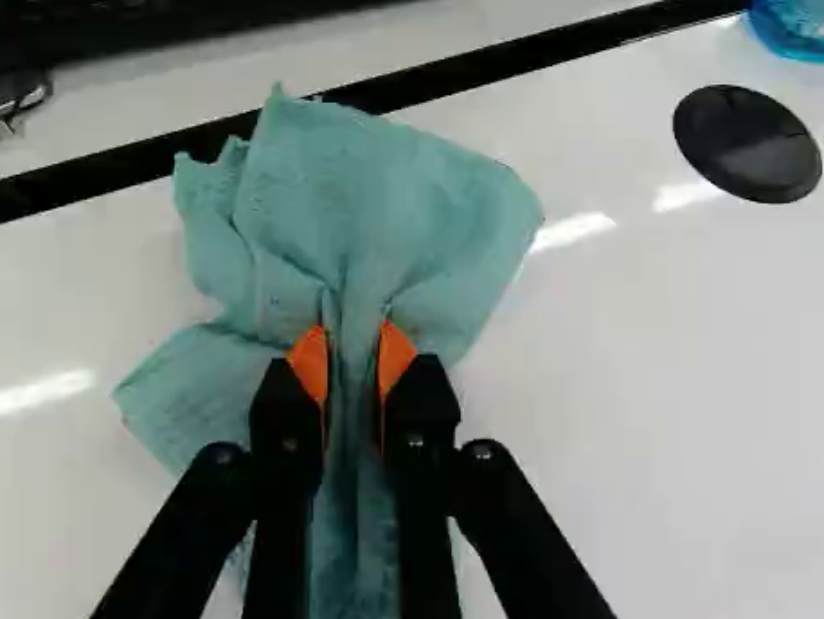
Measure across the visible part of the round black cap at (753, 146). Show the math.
Actual size ≈ 9.3 cm
Opposite edges: (675, 108), (819, 179)
Size in pixels = √((819 - 675)² + (179 - 108)²) = 161 px
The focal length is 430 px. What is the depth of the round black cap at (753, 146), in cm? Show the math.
Depth = focal length × actual size / size in pixels = 430 × 9.3 / 161 = 24.8 cm
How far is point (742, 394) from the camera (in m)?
0.206
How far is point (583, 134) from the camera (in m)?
0.266
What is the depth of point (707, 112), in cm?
27.0
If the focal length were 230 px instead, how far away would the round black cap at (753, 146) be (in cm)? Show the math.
Depth = focal length × actual size / size in pixels = 230 × 9.3 / 161 = 13.3 cm
